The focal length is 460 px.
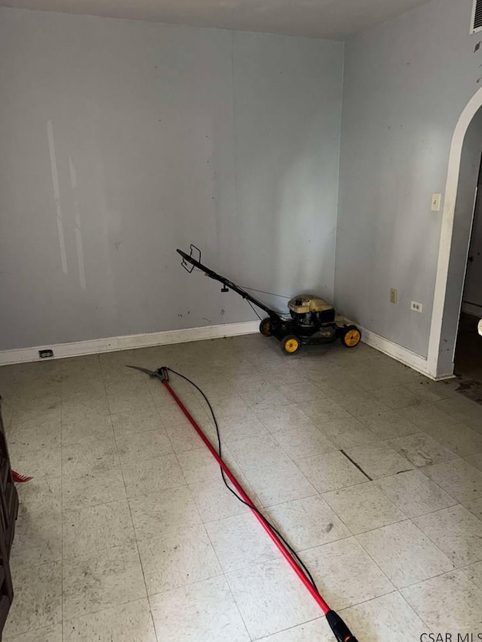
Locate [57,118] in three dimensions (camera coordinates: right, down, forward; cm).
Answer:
(-134, -148, 332)

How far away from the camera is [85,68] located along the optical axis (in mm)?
3292

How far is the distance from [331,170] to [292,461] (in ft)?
9.08

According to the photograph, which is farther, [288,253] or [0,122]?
[288,253]

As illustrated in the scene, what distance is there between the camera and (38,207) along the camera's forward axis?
342 centimetres

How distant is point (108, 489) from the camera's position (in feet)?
7.12

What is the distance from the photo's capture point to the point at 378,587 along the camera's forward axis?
1642 mm

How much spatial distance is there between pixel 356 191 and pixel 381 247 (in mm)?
588

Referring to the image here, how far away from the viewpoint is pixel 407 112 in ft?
10.6

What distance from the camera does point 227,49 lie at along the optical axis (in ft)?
11.7

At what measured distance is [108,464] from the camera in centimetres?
236

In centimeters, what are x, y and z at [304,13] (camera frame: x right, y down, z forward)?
(43, -212, 313)

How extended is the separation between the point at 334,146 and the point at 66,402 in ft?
10.1

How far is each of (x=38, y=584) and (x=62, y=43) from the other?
3.33 metres

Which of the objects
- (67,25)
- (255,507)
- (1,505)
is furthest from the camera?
(67,25)

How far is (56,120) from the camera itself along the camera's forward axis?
3.32 m

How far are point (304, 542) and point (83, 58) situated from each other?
342cm

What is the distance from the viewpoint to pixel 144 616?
1.54 meters

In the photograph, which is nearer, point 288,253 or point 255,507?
point 255,507

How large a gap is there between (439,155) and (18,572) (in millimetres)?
3241

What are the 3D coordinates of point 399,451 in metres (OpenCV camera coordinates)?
(0.85, 0.70, 2.45)

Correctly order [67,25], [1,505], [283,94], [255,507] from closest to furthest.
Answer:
[1,505]
[255,507]
[67,25]
[283,94]

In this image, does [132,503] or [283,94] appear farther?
[283,94]
